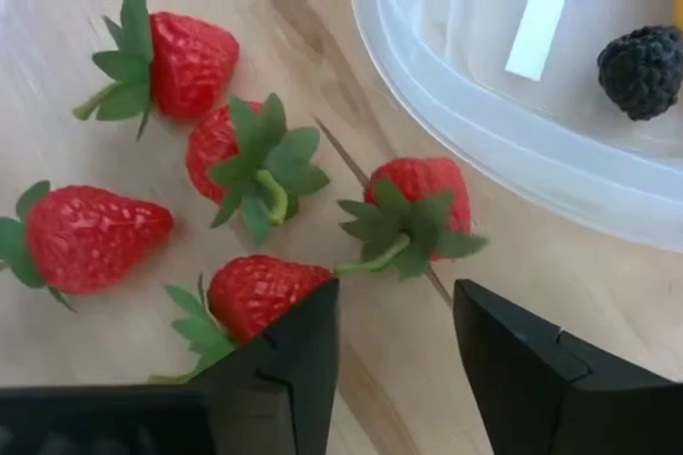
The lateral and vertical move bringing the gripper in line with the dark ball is 7.2 cm right and 5.7 cm up.
